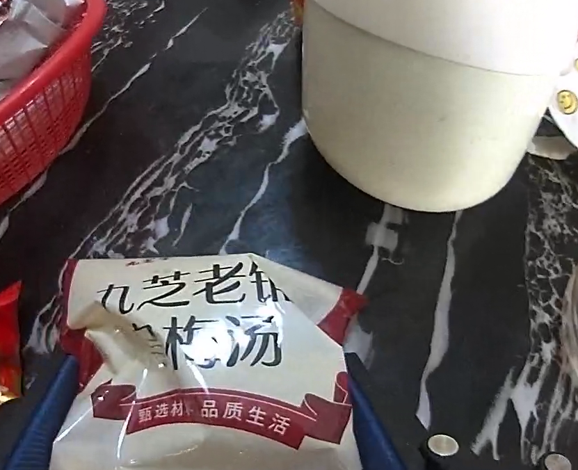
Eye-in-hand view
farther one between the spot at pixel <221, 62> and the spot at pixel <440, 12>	The spot at pixel <221, 62>.
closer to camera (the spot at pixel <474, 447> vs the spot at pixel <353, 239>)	The spot at pixel <474, 447>.
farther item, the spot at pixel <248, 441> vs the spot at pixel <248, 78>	The spot at pixel <248, 78>.
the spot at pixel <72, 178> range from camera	17.6cm.
